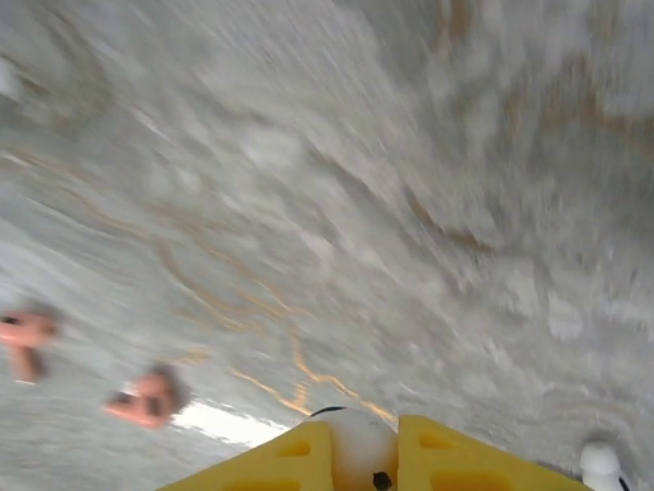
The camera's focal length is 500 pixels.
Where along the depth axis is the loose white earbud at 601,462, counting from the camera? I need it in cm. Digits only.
16.2
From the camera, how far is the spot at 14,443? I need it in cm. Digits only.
22.8
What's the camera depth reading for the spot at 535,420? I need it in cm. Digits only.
17.2
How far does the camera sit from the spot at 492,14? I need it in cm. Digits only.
17.4
